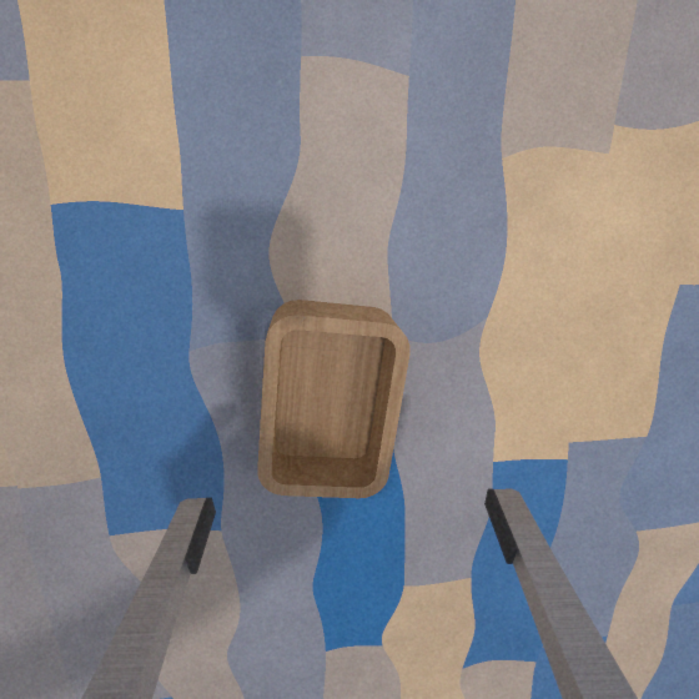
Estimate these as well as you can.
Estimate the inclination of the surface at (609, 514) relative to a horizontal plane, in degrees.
0 degrees
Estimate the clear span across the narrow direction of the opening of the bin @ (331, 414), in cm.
5.0 centimetres
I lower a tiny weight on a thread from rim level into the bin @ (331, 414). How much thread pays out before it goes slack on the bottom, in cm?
2.5 centimetres
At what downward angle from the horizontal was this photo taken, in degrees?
71 degrees
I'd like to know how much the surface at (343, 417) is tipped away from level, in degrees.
0 degrees
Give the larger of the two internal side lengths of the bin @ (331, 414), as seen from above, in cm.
7.6 centimetres
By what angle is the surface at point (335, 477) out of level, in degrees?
90 degrees
